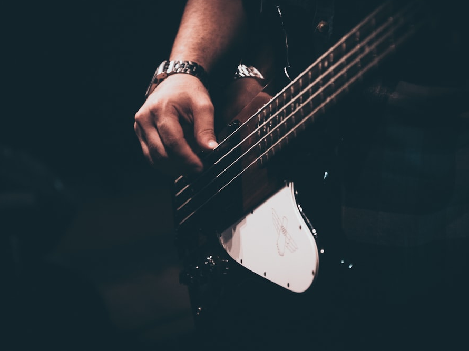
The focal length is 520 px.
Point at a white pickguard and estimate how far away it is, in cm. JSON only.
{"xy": [275, 242], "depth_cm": 67.6}
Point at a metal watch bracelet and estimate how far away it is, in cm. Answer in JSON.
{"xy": [176, 69], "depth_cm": 78.0}
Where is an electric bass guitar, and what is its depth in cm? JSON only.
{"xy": [281, 166], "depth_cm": 66.3}
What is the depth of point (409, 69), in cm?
59.4
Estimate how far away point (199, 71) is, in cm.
78.1
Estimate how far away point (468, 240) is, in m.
0.620
